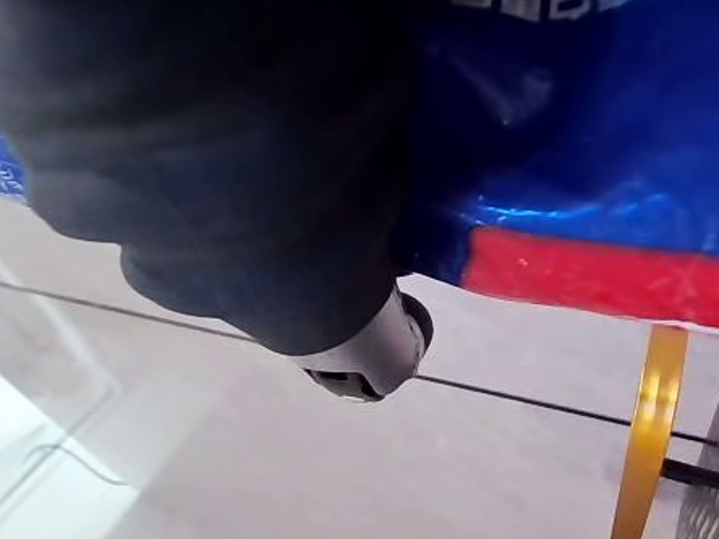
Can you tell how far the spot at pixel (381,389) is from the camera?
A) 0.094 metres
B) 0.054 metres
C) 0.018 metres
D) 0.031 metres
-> A
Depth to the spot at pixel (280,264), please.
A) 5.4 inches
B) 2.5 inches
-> B
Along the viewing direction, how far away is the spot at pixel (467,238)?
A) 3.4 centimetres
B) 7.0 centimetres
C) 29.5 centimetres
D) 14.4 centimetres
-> B
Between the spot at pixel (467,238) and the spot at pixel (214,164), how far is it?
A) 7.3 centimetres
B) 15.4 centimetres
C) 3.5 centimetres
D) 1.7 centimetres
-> C
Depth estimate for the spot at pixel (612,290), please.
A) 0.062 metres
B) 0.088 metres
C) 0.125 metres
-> A
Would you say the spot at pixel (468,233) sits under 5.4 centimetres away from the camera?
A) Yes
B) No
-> B
